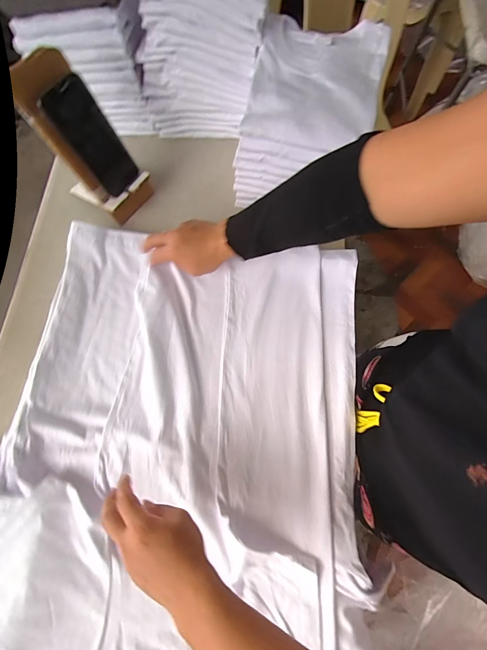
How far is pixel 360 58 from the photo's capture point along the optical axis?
507mm

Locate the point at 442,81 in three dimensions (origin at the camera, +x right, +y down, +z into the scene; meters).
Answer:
(1.116, -1.366, 1.770)

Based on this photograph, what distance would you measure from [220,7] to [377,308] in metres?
1.18

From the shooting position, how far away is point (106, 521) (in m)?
0.36

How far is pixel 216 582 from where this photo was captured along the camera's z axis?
313 mm

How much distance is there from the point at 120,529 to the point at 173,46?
0.71 metres

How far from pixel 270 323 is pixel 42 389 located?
1.255ft

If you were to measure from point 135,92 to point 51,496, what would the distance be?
27.41 inches

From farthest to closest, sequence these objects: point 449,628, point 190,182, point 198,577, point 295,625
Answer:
point 449,628 > point 190,182 > point 295,625 > point 198,577

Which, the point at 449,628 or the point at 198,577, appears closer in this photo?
the point at 198,577

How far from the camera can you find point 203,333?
54.0cm

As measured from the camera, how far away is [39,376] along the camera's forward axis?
50.4 centimetres

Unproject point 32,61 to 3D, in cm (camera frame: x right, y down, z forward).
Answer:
(-28.3, -35.3, 42.4)

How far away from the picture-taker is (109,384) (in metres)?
0.52

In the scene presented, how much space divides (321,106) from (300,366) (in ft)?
1.29

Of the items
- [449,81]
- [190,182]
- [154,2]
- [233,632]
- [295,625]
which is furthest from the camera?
[449,81]

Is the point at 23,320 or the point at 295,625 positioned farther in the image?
the point at 23,320

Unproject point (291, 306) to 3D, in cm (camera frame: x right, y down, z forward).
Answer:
(8.5, -3.2, 55.7)

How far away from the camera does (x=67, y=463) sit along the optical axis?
477mm

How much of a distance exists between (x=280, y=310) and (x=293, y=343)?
63 mm

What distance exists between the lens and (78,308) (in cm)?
55.0

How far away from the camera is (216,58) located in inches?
21.06

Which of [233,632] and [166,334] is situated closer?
[233,632]
